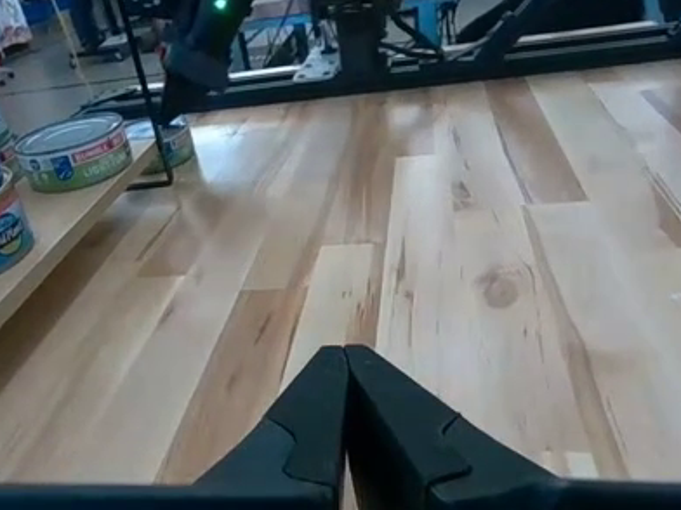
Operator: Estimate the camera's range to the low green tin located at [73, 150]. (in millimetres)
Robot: The low green tin located at [73, 150] sits about 401 millimetres away.
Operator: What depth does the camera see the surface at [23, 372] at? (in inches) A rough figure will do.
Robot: Around 12 inches.
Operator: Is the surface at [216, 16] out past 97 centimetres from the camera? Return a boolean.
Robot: False
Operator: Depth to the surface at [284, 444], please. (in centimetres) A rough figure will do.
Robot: I'd estimate 6 centimetres.
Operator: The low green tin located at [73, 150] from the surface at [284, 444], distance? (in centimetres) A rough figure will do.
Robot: It comes to 40 centimetres.
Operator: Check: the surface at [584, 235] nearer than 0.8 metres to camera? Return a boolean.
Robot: True
